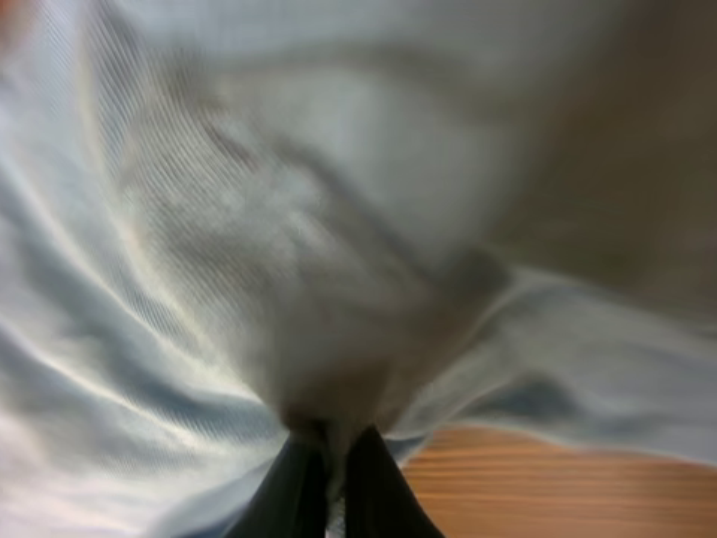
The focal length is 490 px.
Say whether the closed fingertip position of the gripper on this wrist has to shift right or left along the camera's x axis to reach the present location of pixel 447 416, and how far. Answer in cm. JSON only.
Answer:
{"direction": "right", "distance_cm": 3.0}

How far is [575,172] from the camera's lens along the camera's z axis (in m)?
0.095

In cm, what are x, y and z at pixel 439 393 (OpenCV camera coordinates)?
(2.2, 3.4, 13.2)

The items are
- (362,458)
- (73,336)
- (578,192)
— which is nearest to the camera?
(362,458)

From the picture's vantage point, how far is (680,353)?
0.107 metres

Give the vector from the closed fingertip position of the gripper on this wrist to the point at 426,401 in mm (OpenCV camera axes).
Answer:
(24, 2, 40)

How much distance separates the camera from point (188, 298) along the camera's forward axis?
136 mm

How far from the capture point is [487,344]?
121mm

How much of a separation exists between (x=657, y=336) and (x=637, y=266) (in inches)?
0.72

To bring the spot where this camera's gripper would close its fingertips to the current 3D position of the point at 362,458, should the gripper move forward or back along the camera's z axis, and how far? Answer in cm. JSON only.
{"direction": "back", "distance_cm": 2.1}

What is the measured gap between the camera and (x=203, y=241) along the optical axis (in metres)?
0.126

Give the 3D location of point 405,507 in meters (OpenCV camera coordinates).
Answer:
(0.006, 0.030, 0.061)

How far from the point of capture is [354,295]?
123mm

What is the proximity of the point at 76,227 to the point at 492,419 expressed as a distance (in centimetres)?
13.3

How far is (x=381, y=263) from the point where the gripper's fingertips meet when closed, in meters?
0.043

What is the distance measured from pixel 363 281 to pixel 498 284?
0.104ft

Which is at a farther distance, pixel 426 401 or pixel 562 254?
pixel 426 401

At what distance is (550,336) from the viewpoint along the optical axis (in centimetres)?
11.6

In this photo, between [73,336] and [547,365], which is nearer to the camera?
[547,365]

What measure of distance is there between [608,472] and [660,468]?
0.012 meters

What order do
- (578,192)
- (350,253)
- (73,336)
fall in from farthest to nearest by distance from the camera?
1. (73,336)
2. (350,253)
3. (578,192)

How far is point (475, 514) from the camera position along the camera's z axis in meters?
0.159

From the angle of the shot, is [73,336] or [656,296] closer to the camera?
[656,296]

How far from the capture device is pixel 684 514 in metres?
0.130

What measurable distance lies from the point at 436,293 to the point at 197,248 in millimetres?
63

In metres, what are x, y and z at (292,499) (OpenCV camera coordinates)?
(-0.009, 0.030, 0.062)

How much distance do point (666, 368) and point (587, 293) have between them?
0.025m
